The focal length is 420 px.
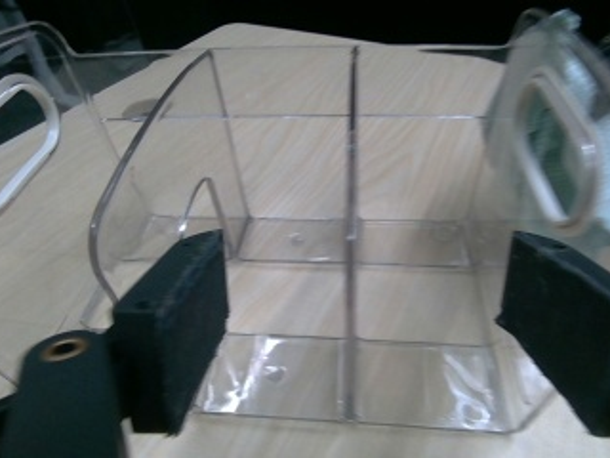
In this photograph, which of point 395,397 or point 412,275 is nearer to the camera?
point 395,397

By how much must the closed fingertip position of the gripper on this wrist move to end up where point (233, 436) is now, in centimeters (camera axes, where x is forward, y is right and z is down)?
(9.1, -5.1, 9.3)

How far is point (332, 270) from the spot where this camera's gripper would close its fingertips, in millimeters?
160

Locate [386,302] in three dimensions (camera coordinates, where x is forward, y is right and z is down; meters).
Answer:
(0.249, 0.050, 0.045)

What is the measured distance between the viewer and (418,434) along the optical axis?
0.195m

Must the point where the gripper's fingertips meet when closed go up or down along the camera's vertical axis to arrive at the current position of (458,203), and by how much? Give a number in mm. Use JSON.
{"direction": "up", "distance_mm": 26}

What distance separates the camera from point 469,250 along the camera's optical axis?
0.890ft

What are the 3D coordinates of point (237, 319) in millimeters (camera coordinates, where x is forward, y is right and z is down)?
(251, -40, 54)

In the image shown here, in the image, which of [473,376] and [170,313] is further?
[473,376]

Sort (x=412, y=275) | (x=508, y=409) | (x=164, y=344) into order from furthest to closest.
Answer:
1. (x=412, y=275)
2. (x=508, y=409)
3. (x=164, y=344)

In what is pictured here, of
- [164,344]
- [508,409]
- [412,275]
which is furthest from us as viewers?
[412,275]

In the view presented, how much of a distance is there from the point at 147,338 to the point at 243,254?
0.718 feet

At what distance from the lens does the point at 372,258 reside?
274 mm

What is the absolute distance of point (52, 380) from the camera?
0.195 ft

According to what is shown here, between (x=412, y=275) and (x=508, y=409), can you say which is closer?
(x=508, y=409)

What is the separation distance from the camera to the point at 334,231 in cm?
29.5

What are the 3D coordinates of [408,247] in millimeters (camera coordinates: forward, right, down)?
(278, 71, 12)

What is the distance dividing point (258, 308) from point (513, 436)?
0.498ft

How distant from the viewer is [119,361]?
71mm

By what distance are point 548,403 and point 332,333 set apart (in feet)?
0.374

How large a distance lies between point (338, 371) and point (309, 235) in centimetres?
10.3

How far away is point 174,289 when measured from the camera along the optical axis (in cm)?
7.6

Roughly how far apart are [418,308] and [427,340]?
2.2cm

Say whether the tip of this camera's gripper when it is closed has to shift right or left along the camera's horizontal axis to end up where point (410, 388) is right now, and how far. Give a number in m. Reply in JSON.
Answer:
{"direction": "right", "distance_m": 0.038}

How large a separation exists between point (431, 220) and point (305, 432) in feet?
0.550

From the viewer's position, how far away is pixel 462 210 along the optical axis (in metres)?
0.292

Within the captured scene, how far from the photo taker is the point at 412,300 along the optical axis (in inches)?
9.79
